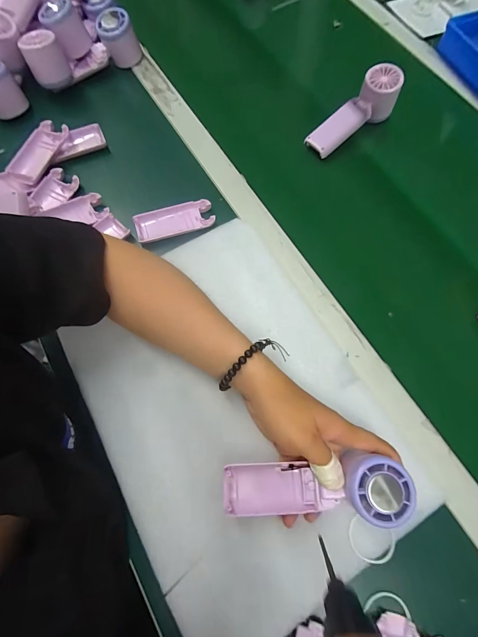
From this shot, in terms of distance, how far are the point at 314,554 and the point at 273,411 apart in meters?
0.152

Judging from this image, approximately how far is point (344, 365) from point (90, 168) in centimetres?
46.6

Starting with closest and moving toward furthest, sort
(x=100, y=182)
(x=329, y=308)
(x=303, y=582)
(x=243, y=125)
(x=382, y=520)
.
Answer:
1. (x=382, y=520)
2. (x=303, y=582)
3. (x=329, y=308)
4. (x=100, y=182)
5. (x=243, y=125)

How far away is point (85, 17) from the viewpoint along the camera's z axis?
1.752ft

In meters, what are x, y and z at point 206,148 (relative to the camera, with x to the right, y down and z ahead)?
(-0.050, -0.267, 0.486)

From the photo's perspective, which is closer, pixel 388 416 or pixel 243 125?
pixel 388 416

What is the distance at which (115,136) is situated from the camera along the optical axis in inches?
20.19

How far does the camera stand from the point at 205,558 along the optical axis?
0.981 ft

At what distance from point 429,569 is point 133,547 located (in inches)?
11.24

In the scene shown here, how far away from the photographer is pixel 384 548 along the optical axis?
298 mm

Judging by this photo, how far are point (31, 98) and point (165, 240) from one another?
362 millimetres

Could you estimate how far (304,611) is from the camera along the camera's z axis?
0.929 feet

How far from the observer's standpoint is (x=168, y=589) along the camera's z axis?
0.288 meters

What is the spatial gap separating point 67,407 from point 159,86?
0.528 metres

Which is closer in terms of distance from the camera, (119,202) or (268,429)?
(268,429)

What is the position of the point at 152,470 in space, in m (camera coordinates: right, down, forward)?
(-0.090, 0.158, 0.323)

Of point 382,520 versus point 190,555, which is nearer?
point 382,520

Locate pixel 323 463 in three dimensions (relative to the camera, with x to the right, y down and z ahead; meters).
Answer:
(0.072, 0.124, 0.266)

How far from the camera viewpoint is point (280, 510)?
282 millimetres

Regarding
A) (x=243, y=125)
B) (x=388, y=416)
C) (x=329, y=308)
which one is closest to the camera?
(x=388, y=416)

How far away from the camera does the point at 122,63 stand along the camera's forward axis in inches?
21.16

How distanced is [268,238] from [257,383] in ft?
0.682

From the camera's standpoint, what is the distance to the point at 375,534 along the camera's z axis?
0.987ft
